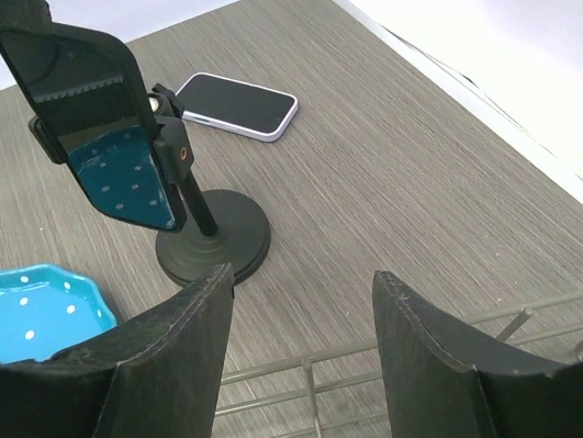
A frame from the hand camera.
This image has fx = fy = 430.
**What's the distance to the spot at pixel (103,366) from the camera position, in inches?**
It's roughly 2.6in from the lens.

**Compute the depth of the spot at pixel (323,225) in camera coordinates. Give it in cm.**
Looks like 43.2cm.

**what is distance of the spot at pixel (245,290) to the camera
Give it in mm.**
I'd estimate 399mm.

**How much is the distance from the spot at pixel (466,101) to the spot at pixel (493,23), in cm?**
About 8.9cm apart.

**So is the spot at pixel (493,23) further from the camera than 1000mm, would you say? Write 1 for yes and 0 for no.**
0

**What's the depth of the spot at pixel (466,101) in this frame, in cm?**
That's 51.9cm.

